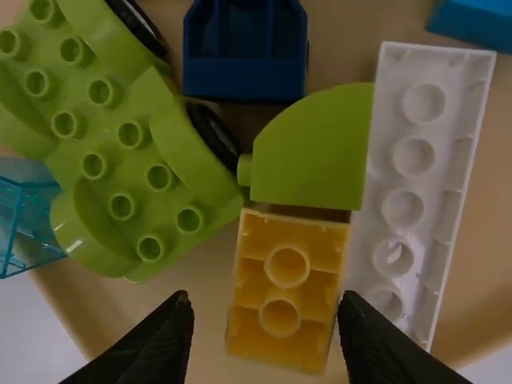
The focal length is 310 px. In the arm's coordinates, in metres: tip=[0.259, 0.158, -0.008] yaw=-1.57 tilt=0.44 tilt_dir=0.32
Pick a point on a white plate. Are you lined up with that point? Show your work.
White plate: pixel (417, 193)
Spot straight below the gripper: (264, 308)
Gap right in the picture ≈ 0.047 m
Gap up in the picture ≈ 0.035 m
Picture right, in the arm's axes = (cos(yaw), sin(yaw)) = (cos(-1.57), sin(-1.57)) = (0.001, -1.000)
Picture up, in the arm's axes = (-sin(yaw), cos(yaw)) = (1.000, 0.001)
Move = gap right × picture right + gap up × picture up = 0.047 × (0.001, -1.000) + 0.035 × (1.000, 0.001) = (0.035, -0.047) m
Target = tip + move = (0.259, 0.158) + (0.035, -0.047) = (0.294, 0.111) m
Length of the move = √(0.035² + (-0.047)²) = 0.059 m
Lined up (within 0.02 m)? 0.059 ≥ 0.02, so no
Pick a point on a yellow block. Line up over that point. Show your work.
Yellow block: pixel (288, 292)
Spot straight below the gripper: (264, 308)
Gap right in the picture ≈ 0.008 m
Gap up in the picture ≈ 0.010 m
Picture right, in the arm's axes = (cos(yaw), sin(yaw)) = (cos(-1.57), sin(-1.57)) = (0.001, -1.000)
Picture up, in the arm's axes = (-sin(yaw), cos(yaw)) = (1.000, 0.001)
Move = gap right × picture right + gap up × picture up = 0.008 × (0.001, -1.000) + 0.010 × (1.000, 0.001) = (0.010, -0.008) m
Target = tip + move = (0.259, 0.158) + (0.010, -0.008) = (0.269, 0.150) m
Length of the move = √(0.010² + (-0.008)²) = 0.013 m
Lined up to begin with (within 0.02 m)? 0.013 < 0.02, so yes
